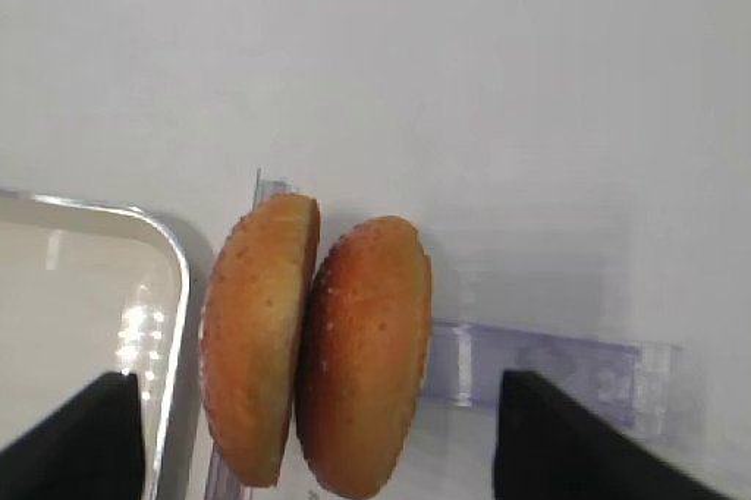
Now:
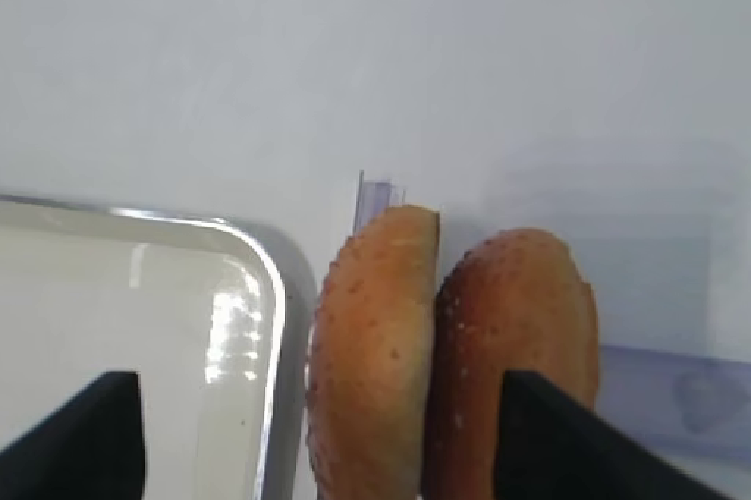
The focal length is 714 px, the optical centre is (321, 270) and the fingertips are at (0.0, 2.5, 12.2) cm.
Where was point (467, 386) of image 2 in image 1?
[331, 337]
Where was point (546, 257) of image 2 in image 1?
[397, 236]
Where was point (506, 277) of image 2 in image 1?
[366, 251]
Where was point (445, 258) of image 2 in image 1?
[325, 242]
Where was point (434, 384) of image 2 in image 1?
[305, 335]
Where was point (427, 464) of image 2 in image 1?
[298, 399]
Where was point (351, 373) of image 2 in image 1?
[234, 318]
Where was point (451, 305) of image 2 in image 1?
[324, 276]
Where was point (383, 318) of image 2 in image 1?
[262, 276]
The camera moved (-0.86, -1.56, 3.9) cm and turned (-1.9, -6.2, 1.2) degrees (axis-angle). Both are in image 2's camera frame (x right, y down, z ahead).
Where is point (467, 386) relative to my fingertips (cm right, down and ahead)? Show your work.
Match in image 1: (331, 337)
Lens distortion: small
With the camera's turn undone = (331, 337) rotated by (1.9, 6.2, -1.2) degrees = (410, 313)
Shift in y = 313 − 386 = -73 px
Pixels from centre = 313 − 270 = 43 px
Depth = (focal length × move down − pixels from centre × move ahead) / shift = (714 × (-1.56) − 43 × 3.9) / (-73) = (-1113.84 − 167.7) / (-73) = -1281.54 / (-73) = 17.6 cm
Right of the camera = (x − centre x) × depth / focal length = (467 − 321) × 17.6 / 714 = 3.6 cm
Down from the camera = (y − centre y) × depth / focal length = (386 − 270) × 17.6 / 714 = 2.9 cm
Offset = (right, down, depth) − fingertips = (3.6, 2.9, 17.6) − (0.0, 2.5, 12.2) = (3.6, 0.4, 5.4) cm
Between the fingers? no
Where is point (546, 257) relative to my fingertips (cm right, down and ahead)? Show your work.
Match in image 1: (397, 236)
Lens distortion: small
With the camera's turn undone = (397, 236) rotated by (1.9, 6.2, -1.2) degrees = (476, 209)
Shift in x = 476 − 546 = -70 px
Pixels from centre = 476 − 321 = 155 px
Depth = (focal length × move right − pixels from centre × move ahead) / shift = (714 × (-0.86) − 155 × 3.9) / (-70) = (-614.04 − 604.5) / (-70) = -1218.54 / (-70) = 17.4 cm
Right of the camera = (x − centre x) × depth / focal length = (546 − 321) × 17.4 / 714 = 5.5 cm
Down from the camera = (y − centre y) × depth / focal length = (257 − 270) × 17.4 / 714 = -0.3 cm
Offset = (right, down, depth) − fingertips = (5.5, -0.3, 17.4) − (0.0, 2.5, 12.2) = (5.5, -2.8, 5.2) cm
Between the fingers? no
